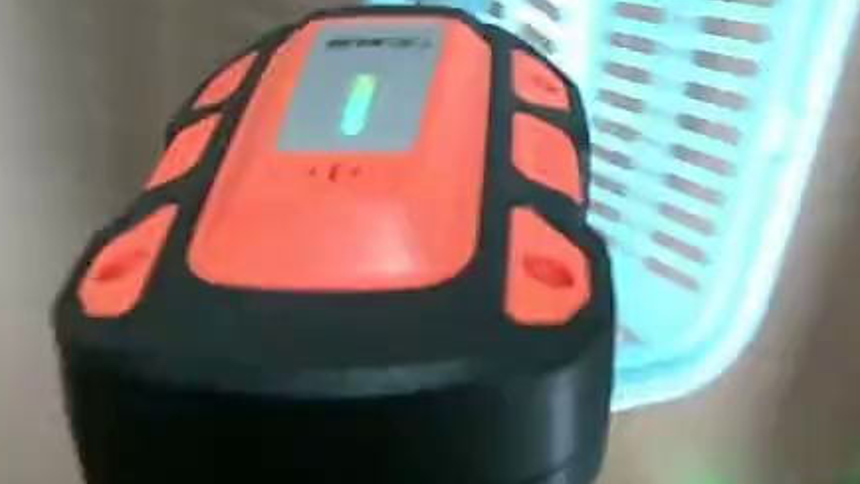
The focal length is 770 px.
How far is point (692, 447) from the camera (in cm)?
78.2
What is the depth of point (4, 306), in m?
0.45
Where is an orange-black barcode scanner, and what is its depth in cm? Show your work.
Position in the image: (337, 332)
Edge pixels: (59, 340), (609, 271)
Size in pixels = sqrt((609 - 59)^2 + (340 - 271)^2) = 554 px
Actual size: about 5.7 cm
Depth = focal length * actual size / size in pixels = 770 * 5.7 / 554 = 7.9 cm
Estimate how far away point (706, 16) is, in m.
0.46
